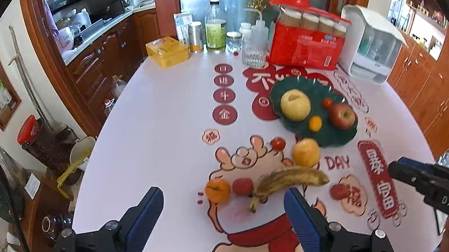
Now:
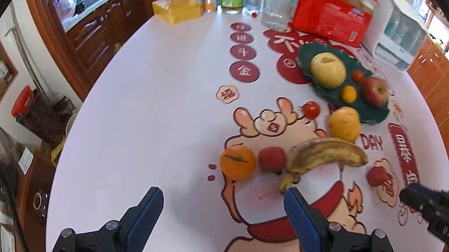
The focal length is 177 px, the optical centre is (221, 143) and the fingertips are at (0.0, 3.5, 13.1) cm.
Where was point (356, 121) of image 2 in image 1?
[313, 150]
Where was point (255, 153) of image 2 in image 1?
[230, 183]
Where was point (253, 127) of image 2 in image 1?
[231, 162]
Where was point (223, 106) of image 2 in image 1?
[207, 147]
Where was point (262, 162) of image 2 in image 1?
[235, 189]
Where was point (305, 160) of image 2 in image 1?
[267, 185]
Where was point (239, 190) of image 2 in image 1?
[220, 209]
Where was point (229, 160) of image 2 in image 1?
[210, 190]
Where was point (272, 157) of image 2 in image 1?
[242, 185]
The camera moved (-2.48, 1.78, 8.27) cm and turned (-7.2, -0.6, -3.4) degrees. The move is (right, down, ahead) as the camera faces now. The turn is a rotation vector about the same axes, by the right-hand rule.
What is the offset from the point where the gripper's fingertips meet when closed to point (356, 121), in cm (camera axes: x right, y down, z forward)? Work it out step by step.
In image 1: (313, 150)
Lens distortion: too large to triangulate
Depth ≈ 19.2 cm
Right of the camera ≈ 18.6 cm
Down from the camera ≈ -3.0 cm
Offset = (right, down, depth) - fingertips = (18.6, -3.0, 19.2) - (0.0, 3.5, 13.1) = (18.6, -6.5, 6.1) cm
Is that point where the fingertips would close? no
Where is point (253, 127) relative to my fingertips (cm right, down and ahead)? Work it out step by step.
In image 1: (231, 162)
Lens distortion: small
Corrected for the turn = (231, 162) rotated by (7.2, 0.6, 3.4) degrees = (232, 140)
Parallax in x = 232 - 253 = -21 px
Pixels from centre = 232 - 221 = 11 px
Depth = (focal length · move right - pixels from centre · move ahead) / parallax = (177 · (-2.48) - 11 · 8.27) / (-21) = (-438.96 - 90.97) / (-21) = -529.93 / (-21) = 25.2 cm
Right of the camera = (x - centre x) · depth / focal length = (253 - 221) · 25.2 / 177 = 4.6 cm
Down from the camera = (y - centre y) · depth / focal length = (127 - 143) · 25.2 / 177 = -2.3 cm
Offset = (right, down, depth) - fingertips = (4.6, -2.3, 25.2) - (0.0, 3.5, 13.1) = (4.6, -5.8, 12.1) cm
Is that point where the fingertips would close? no
